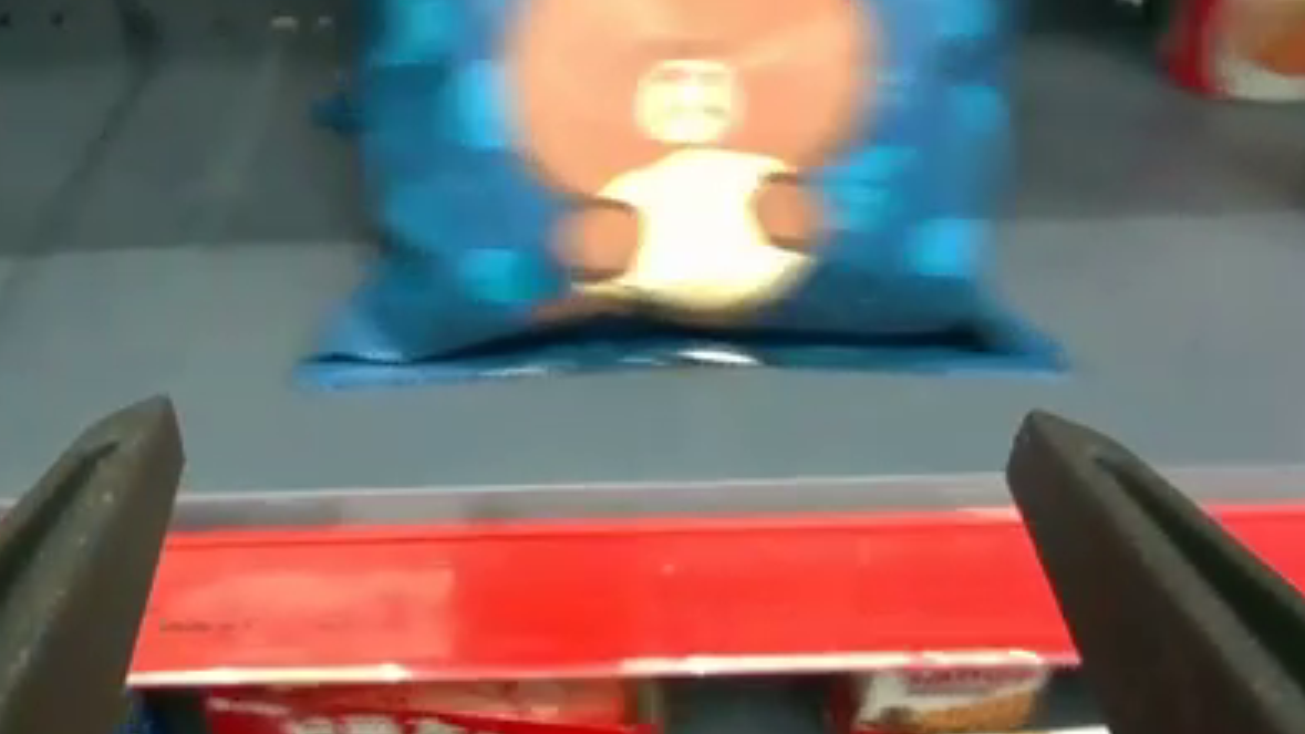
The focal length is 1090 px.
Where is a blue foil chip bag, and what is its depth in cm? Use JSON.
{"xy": [682, 88], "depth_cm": 28.3}
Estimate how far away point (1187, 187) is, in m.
0.388
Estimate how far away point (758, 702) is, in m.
0.697
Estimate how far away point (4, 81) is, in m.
0.473
